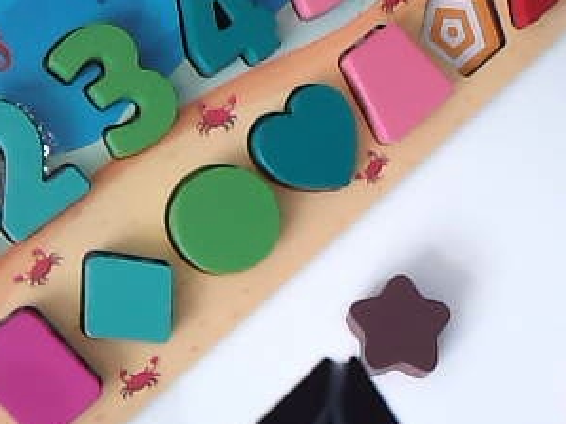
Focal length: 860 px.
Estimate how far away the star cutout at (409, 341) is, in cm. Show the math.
Actual size ≈ 3.0 cm
Opposite edges: (378, 294), (430, 372)
Apparent size = √((430 - 378)² + (372 - 294)²) = 94 px
Distance = focal length × actual size / apparent size = 860 × 3.0 / 94 = 27.4 cm
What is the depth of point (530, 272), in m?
0.302
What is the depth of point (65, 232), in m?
0.250
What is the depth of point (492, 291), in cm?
29.6
